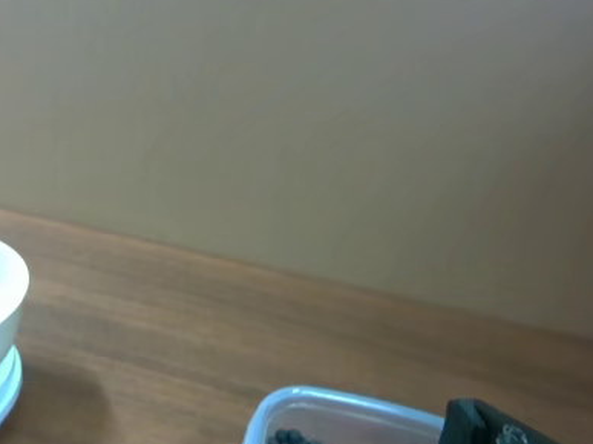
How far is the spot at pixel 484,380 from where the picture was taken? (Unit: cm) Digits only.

53.0

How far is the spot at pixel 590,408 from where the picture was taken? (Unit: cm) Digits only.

53.1

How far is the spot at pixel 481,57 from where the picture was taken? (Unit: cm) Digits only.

54.2

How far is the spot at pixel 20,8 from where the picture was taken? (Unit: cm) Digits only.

53.0

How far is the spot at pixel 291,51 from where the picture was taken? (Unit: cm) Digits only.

54.3

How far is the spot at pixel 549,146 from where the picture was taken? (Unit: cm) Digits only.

57.4

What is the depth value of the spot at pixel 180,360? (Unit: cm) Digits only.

43.9

